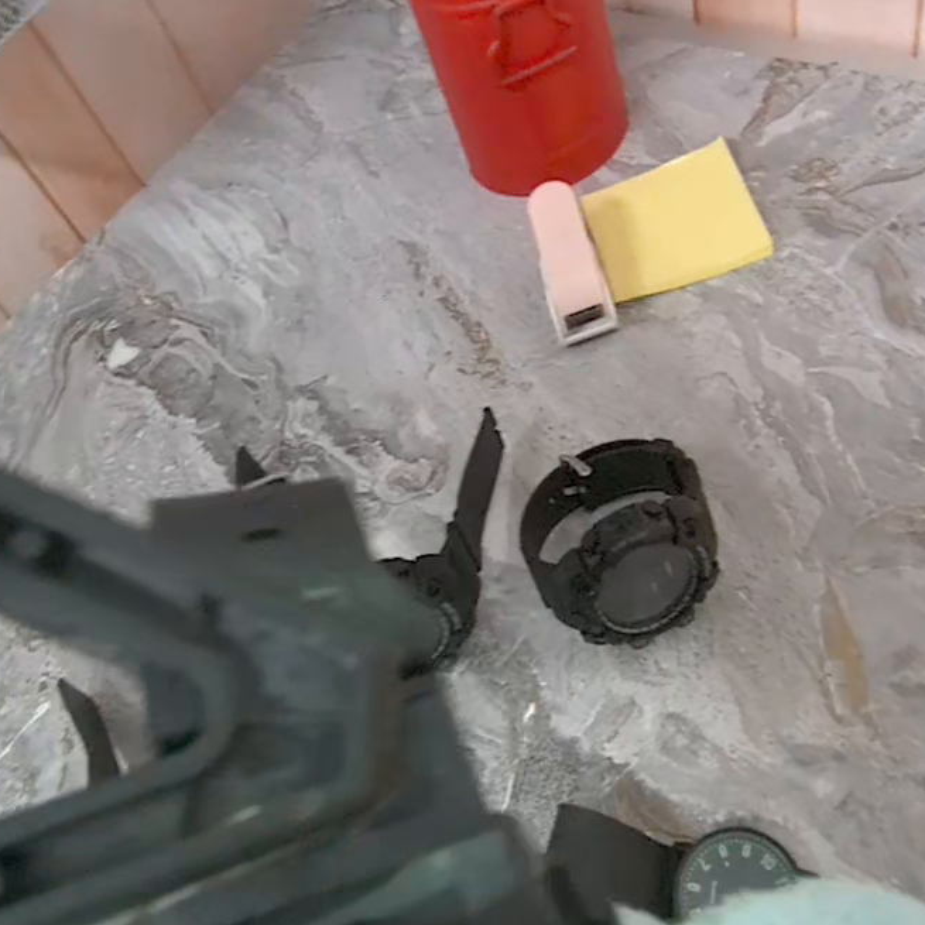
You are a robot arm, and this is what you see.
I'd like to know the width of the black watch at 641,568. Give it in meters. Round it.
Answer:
My estimate is 0.07 meters.
